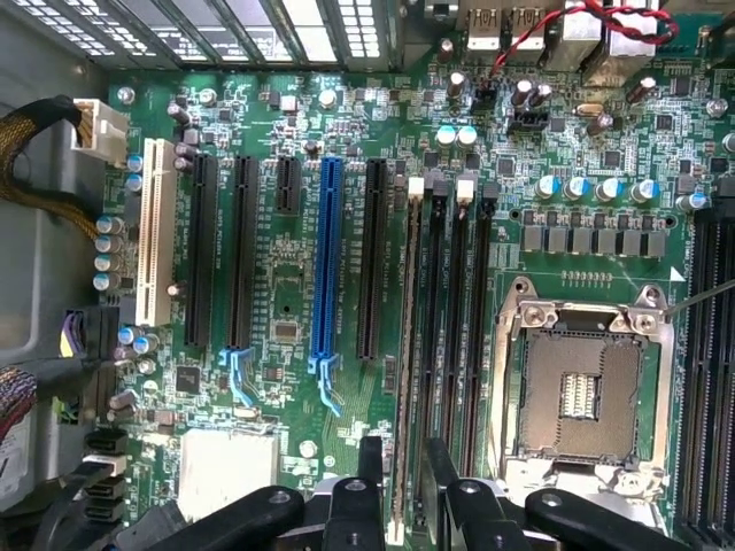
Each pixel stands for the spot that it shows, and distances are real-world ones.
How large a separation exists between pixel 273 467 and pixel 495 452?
0.103m

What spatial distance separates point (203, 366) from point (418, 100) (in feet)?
0.533

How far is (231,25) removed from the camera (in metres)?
0.179

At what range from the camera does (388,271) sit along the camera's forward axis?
0.687ft

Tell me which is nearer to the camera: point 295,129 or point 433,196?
point 433,196

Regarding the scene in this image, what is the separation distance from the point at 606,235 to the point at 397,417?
12.3 centimetres

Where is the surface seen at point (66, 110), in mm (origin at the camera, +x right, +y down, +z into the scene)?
(-116, -66, 172)

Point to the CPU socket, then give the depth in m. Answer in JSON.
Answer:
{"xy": [581, 397], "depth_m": 0.201}

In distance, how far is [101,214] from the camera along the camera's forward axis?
225 mm

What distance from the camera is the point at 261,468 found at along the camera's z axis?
20.9 cm

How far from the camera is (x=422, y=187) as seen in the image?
0.190m

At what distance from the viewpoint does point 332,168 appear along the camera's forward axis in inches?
8.08

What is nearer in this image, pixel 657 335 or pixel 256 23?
pixel 256 23

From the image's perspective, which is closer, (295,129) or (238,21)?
(238,21)

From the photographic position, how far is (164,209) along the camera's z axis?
0.209m

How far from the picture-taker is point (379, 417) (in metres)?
0.211

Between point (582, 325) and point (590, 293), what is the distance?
0.049 ft

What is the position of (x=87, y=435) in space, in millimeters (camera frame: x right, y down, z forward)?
(-137, 76, 219)
